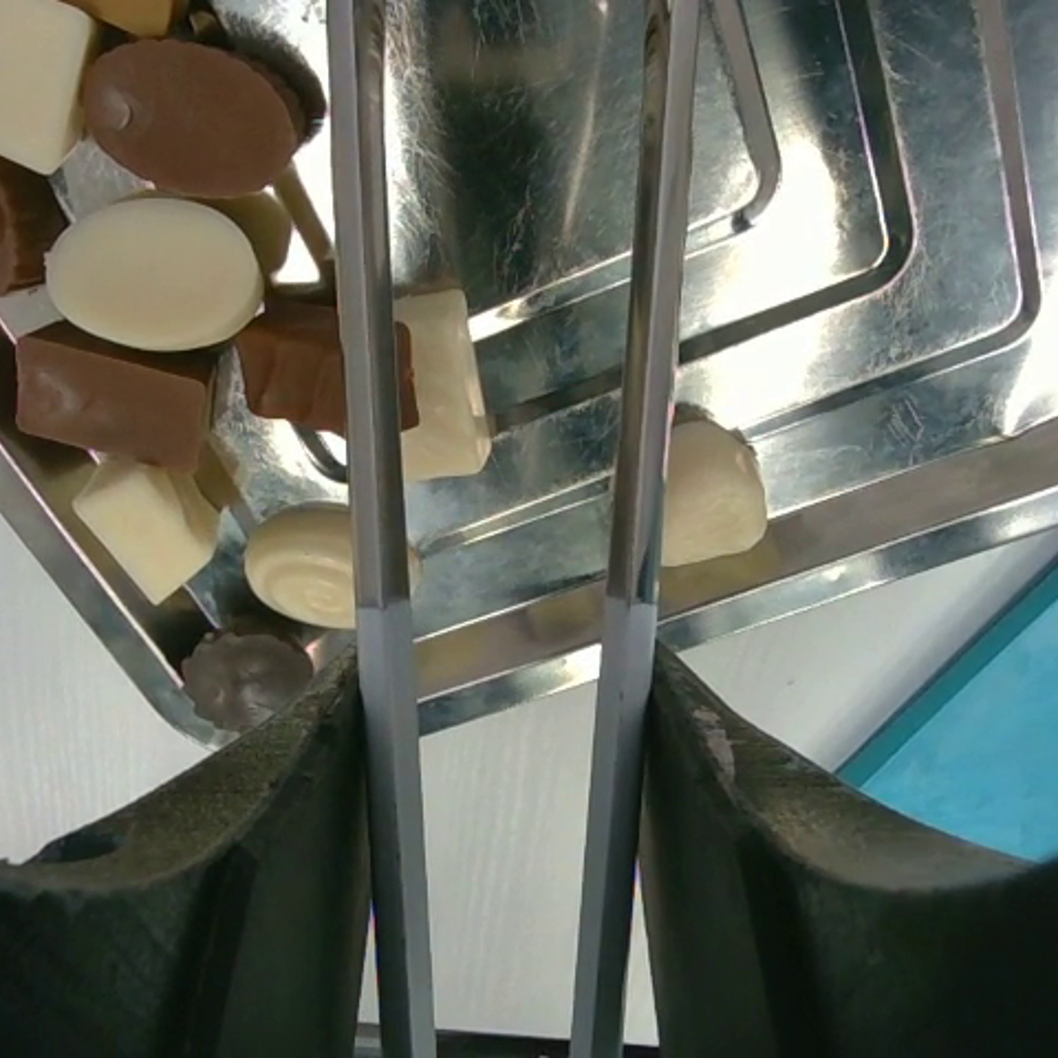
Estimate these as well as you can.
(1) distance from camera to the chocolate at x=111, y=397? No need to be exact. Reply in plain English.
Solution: The distance from the camera to the chocolate at x=111, y=397 comes out to 183 millimetres.
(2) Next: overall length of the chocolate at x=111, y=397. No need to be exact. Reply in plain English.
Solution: Lengthwise, the chocolate at x=111, y=397 comes in at around 36 millimetres.
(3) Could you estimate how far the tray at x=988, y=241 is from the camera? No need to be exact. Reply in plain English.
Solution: The distance between the lens and the tray at x=988, y=241 is 188 millimetres.
